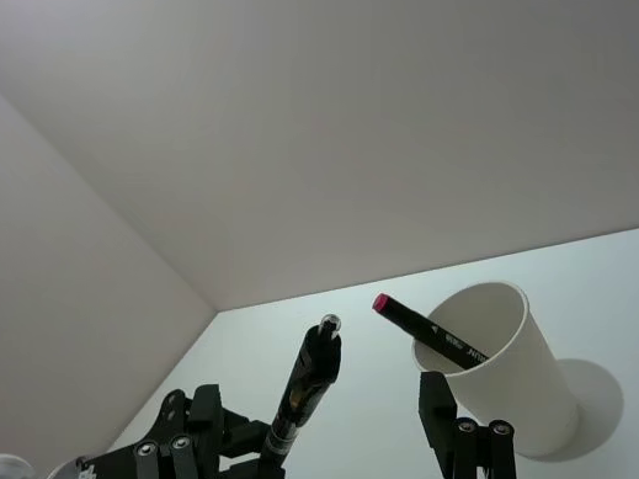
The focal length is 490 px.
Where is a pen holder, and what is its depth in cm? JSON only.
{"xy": [517, 386], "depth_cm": 31.1}
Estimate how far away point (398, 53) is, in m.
0.467
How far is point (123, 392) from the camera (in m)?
0.918
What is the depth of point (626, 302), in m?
0.415
